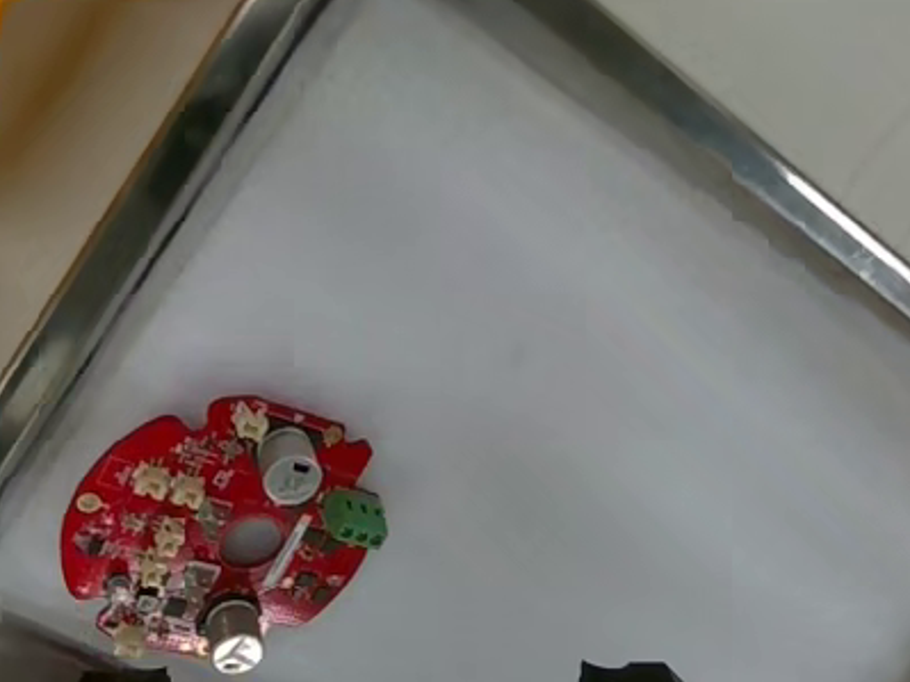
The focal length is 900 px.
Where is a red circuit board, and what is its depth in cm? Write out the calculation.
Pixel: (153, 525)
Edge pixels: (64, 570), (357, 482)
Span in pixels = sqrt((357 - 64)**2 + (570 - 482)**2) = 306 px
Actual span ~ 8.8 cm
Distance = focal length * actual span / span in pixels = 900 * 8.8 / 306 = 25.9 cm
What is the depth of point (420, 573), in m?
0.29
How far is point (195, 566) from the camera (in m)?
0.26
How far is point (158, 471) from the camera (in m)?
0.25
